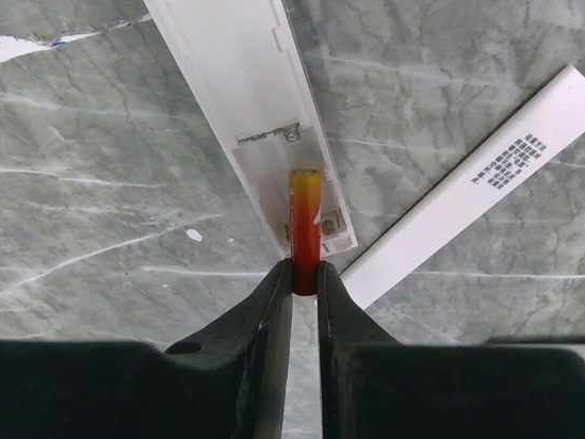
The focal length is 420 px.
Question: What's the distance between the surface at [383, 301] and the surface at [225, 274]? Measure in cm. Answer in a sentence.
Answer: It comes to 8.7 centimeters.

Question: What's the distance between the surface at [455, 15] and the surface at [175, 143]? Measure in cm. Answer in a sentence.
Answer: It comes to 9.8 centimeters.

Question: What's the distance between the surface at [30, 218] and the surface at [61, 310]? Measure in cm. Answer in a sentence.
Answer: It comes to 6.3 centimeters.

Question: How far into the scene is the surface at [383, 301], counting from the camera? Measure in cm. Answer in a sentence.
Answer: It's roughly 22.6 centimeters from the lens.

Question: Could you check if the surface at [175, 143] is closer to the camera than 31 centimeters? Answer yes or no.
Answer: yes

Question: What's the depth to the surface at [30, 218]? Measure in cm. Answer in a sentence.
Answer: It's about 16.5 centimeters away.

